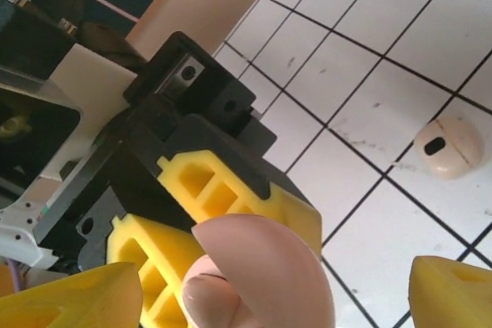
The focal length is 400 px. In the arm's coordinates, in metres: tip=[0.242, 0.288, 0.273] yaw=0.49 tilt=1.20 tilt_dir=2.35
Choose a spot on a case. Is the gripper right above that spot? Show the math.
Case: pixel (265, 290)
Where the gripper would land: (273, 279)
Offset right in the image: about 0.003 m
Offset up in the image: about -0.004 m
Image right, in the arm's axes = (cos(yaw), sin(yaw)) = (cos(0.49), sin(0.49)) = (0.882, 0.471)
Image up, in the arm's axes = (-sin(yaw), cos(yaw)) = (-0.471, 0.882)
Move = offset right * image right + offset up * image up = 0.003 * (0.882, 0.471) + (-0.004) * (-0.471, 0.882) = (0.005, -0.002) m
Target = tip + move = (0.242, 0.288) + (0.005, -0.002) = (0.247, 0.286) m
Length of the move = sqrt(0.005^2 + (-0.002)^2) = 0.005 m
Lined up (within 0.02 m)? 0.005 < 0.02, so yes
